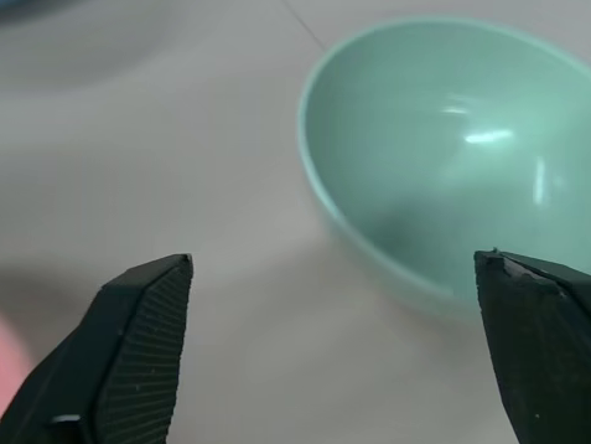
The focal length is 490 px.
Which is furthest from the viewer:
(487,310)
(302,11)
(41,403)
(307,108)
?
(302,11)

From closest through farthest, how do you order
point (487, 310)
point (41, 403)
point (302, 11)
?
point (41, 403) → point (487, 310) → point (302, 11)

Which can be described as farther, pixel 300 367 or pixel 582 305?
pixel 300 367

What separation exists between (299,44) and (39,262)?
0.185 metres

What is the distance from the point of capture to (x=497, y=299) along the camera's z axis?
0.092 metres

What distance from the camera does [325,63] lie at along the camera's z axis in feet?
0.612

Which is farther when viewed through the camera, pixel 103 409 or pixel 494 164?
pixel 494 164

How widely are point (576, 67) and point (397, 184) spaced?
91 mm

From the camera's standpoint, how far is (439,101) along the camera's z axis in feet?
0.752

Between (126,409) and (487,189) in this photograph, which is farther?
(487,189)

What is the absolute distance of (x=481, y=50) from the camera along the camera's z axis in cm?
21.7

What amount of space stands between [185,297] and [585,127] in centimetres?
19.3

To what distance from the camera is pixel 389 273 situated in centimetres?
15.2

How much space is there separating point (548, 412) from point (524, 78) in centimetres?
18.6

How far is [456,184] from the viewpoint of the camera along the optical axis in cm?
22.7

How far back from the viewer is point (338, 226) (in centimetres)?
15.7

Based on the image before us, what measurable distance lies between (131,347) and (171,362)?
2.0 centimetres

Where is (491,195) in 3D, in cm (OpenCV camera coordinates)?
(9.0, -1.2, 22.5)

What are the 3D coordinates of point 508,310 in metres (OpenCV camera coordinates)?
(0.038, 0.016, 0.087)

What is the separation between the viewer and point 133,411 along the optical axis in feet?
0.218

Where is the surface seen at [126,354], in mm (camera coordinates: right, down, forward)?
(-23, 18, 65)

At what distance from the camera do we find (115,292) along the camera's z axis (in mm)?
75

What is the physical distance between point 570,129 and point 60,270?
22.8 centimetres
